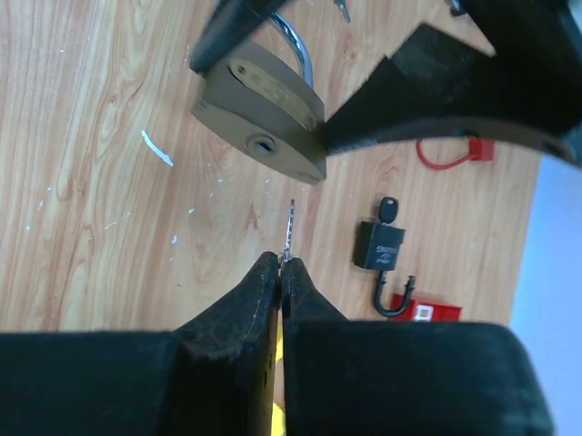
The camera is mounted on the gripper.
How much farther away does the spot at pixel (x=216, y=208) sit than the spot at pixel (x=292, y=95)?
6.0 inches
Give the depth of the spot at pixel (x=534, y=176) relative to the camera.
24.4 inches
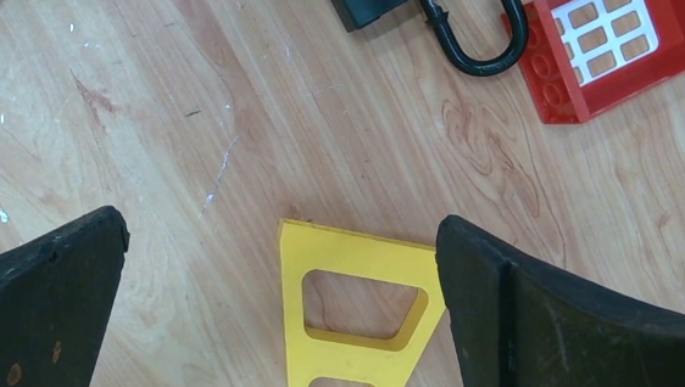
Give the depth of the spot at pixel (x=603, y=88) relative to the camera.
11.3 inches
